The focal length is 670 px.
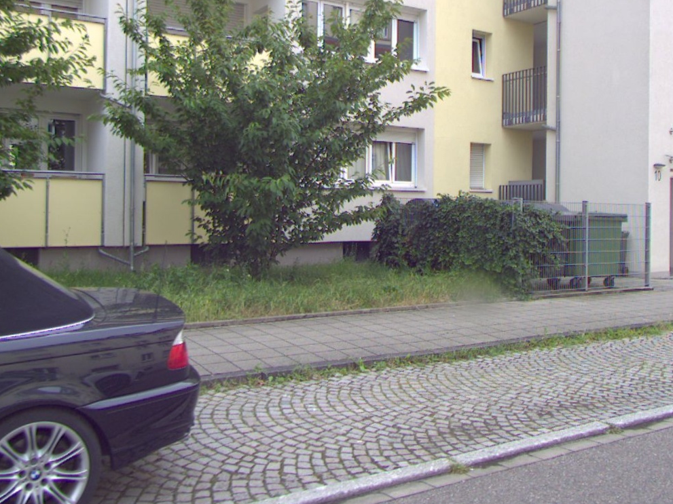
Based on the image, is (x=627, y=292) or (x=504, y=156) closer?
(x=627, y=292)

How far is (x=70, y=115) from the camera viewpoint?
13355 millimetres

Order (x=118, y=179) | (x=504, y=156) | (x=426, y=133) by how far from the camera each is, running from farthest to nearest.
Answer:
(x=504, y=156)
(x=426, y=133)
(x=118, y=179)

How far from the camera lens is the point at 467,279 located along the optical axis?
1076 cm

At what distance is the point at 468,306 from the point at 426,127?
7543mm

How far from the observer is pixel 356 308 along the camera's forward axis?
8.96m

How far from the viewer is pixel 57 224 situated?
11700 mm

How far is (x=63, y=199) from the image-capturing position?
11.7 metres

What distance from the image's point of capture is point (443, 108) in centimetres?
1647

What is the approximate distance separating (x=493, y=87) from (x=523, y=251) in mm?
7757

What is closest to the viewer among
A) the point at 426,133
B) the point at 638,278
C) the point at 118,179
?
the point at 118,179

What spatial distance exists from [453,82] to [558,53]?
8.18 feet

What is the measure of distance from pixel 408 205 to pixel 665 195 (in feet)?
22.2

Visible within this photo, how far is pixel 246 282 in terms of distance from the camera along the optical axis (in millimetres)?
9283

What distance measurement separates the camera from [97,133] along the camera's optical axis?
12194mm

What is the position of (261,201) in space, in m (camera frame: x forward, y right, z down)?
(9.34, -1.06, -0.69)

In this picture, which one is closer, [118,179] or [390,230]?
[118,179]

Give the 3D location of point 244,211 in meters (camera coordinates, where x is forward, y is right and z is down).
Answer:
(9.46, -1.32, -0.56)

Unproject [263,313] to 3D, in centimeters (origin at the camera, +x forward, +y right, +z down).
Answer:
(831, -91, 72)

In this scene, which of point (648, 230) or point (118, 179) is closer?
point (118, 179)

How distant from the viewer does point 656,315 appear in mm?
9257

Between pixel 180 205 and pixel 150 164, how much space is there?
198 centimetres

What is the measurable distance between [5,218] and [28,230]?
0.43 meters
